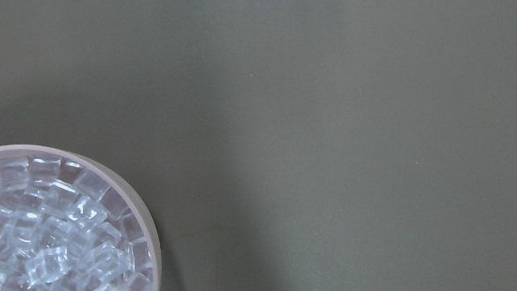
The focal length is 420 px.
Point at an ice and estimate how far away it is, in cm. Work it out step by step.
Position in the image: (46, 267)
Endpoints: (44, 250), (49, 282)
Apparent size = √((49 - 44)² + (282 - 250)²) = 32 px
Physical size ≈ 2.5 cm
Distance from the camera = focal length · physical size / apparent size = 420 · 2.5 / 32 = 32.8 cm
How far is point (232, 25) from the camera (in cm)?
39.5
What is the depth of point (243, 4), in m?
0.395
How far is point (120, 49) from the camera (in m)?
0.397
